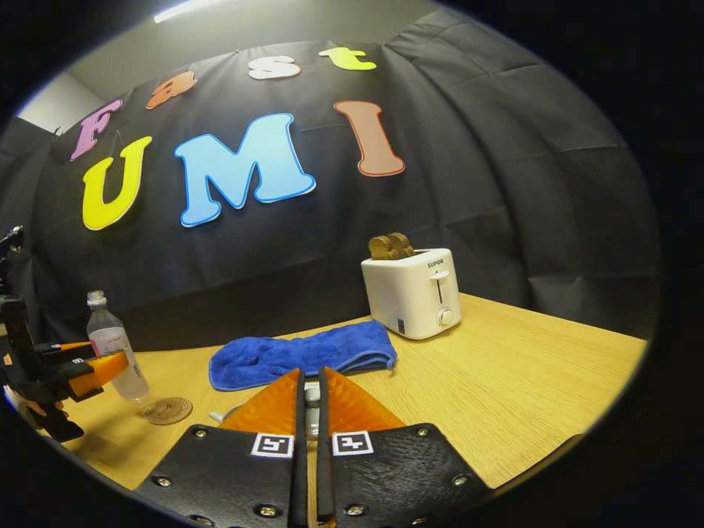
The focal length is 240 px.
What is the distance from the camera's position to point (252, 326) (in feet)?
1.709

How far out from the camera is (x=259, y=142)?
1.710 feet

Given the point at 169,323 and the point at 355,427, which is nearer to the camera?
the point at 355,427

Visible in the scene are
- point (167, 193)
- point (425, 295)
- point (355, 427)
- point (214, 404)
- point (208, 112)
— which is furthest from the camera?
point (208, 112)

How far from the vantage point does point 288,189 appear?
1.742ft

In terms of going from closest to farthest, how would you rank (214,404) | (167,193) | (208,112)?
(214,404) < (167,193) < (208,112)

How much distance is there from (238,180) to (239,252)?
0.210 metres

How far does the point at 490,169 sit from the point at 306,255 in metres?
0.576

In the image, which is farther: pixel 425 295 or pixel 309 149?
pixel 309 149

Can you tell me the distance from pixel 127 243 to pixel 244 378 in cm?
52.5

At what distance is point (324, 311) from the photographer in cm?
56.2

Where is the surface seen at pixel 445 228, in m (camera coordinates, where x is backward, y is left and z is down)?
(-0.656, -0.281, -0.118)

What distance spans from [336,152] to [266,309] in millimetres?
504

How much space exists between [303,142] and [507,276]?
688 mm

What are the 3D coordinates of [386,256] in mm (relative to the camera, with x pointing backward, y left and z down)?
(-451, -66, -17)

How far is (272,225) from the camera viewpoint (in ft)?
1.716

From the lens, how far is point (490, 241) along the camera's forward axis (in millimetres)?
577

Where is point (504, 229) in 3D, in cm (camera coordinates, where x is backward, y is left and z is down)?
(-53.9, -42.3, -10.7)

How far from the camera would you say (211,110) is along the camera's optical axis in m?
0.493

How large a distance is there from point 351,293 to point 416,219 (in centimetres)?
29.8

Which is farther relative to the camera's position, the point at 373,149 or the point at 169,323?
the point at 373,149

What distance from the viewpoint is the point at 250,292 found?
1.685 feet

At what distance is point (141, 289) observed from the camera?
0.431 meters
